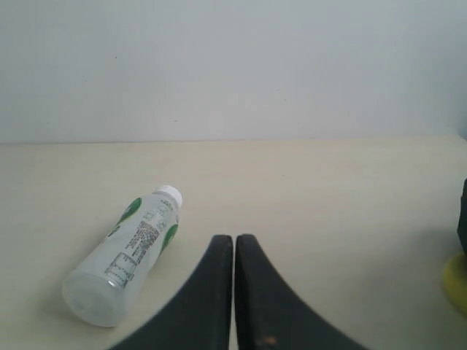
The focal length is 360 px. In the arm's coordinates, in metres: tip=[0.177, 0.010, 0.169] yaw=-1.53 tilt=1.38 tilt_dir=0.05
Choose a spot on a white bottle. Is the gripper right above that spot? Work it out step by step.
White bottle: pixel (101, 289)
Where the gripper would land: below the image
Gap right in the image ≈ -0.117 m
Gap up in the image ≈ 0.119 m
Image right, in the arm's axes = (cos(yaw), sin(yaw)) = (cos(-1.53), sin(-1.53)) = (0.041, -0.999)
Image up, in the arm's axes = (-sin(yaw), cos(yaw)) = (0.999, 0.041)
Move = gap right × image right + gap up × image up = -0.117 × (0.041, -0.999) + 0.119 × (0.999, 0.041) = (0.114, 0.122) m
New position = tip + move = (0.177, 0.010) + (0.114, 0.122) = (0.291, 0.132) m
Length of the move = √(0.114² + 0.122²) = 0.167 m
Lined up (within 0.02 m)? 0.167 ≥ 0.02, so no
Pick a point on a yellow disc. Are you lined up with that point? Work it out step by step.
Yellow disc: pixel (454, 273)
Where the gripper would land: below the image
Gap right in the image ≈ 0.212 m
Gap up in the image ≈ 0.161 m
Image right, in the arm's axes = (cos(yaw), sin(yaw)) = (cos(-1.53), sin(-1.53)) = (0.041, -0.999)
Image up, in the arm's axes = (-sin(yaw), cos(yaw)) = (0.999, 0.041)
Move = gap right × image right + gap up × image up = 0.212 × (0.041, -0.999) + 0.161 × (0.999, 0.041) = (0.170, -0.205) m
New position = tip + move = (0.177, 0.010) + (0.170, -0.205) = (0.347, -0.195) m
Length of the move = √(0.170² + (-0.205)²) = 0.266 m
Lined up (within 0.02 m)? 0.266 ≥ 0.02, so no
